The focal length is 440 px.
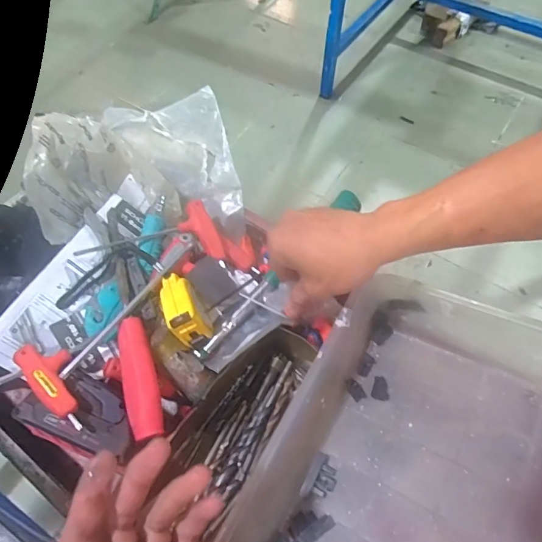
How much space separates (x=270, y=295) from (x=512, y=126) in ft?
5.191

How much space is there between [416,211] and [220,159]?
0.269 m

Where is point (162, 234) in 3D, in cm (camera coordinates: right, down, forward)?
(-11.7, -4.0, 47.0)

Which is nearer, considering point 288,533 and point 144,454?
point 144,454

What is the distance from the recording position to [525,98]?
1.726 meters

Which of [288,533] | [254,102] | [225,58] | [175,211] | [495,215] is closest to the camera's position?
[495,215]

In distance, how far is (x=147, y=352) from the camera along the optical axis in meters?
0.408

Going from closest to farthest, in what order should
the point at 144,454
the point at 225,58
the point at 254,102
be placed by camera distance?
the point at 144,454, the point at 254,102, the point at 225,58

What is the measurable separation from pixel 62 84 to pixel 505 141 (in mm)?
1769

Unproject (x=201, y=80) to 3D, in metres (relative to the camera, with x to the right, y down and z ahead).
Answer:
(-0.284, -0.782, 1.790)

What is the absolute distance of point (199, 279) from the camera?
456mm

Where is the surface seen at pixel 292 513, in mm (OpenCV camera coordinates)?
(20, 221, 396)

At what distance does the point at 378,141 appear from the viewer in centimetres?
159.3

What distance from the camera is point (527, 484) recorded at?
36.9cm

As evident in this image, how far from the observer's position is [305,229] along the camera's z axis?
383 millimetres

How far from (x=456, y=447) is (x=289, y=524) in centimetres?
16.7

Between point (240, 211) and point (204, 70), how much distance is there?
1.499 metres

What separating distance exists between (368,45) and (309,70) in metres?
0.282

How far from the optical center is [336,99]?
1.696 m

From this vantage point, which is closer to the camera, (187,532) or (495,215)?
(187,532)

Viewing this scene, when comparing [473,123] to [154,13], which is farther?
[154,13]

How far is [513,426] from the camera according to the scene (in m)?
0.396

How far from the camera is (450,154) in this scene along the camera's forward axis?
5.040 ft
